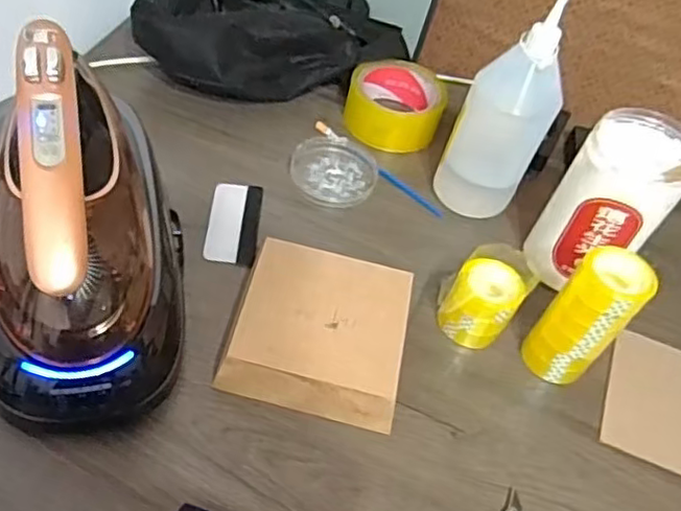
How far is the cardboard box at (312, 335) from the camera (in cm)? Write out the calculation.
Edges: (232, 315), (402, 358)
Physical size ≈ 13.9 cm
Apparent size = sqrt((402 - 232)^2 + (358 - 315)^2) = 175 px
Focal length ≈ 670 px
Depth = focal length * physical size / apparent size = 670 * 13.9 / 175 = 53.2 cm
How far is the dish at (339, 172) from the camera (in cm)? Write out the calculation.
Edges: (289, 172), (377, 172)
Physical size ≈ 8.7 cm
Apparent size = 377 - 289 = 88 px
Depth = focal length * physical size / apparent size = 670 * 8.7 / 88 = 66.2 cm
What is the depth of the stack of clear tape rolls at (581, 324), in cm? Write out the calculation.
Edges: (639, 255), (532, 374)
Physical size ≈ 12.2 cm
Apparent size = sqrt((639 - 532)^2 + (374 - 255)^2) = 160 px
Depth = focal length * physical size / apparent size = 670 * 12.2 / 160 = 51.1 cm
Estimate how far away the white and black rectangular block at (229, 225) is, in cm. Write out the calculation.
Edges: (239, 184), (226, 264)
Physical size ≈ 7.4 cm
Apparent size = sqrt((239 - 226)^2 + (264 - 184)^2) = 81 px
Depth = focal length * physical size / apparent size = 670 * 7.4 / 81 = 61.2 cm
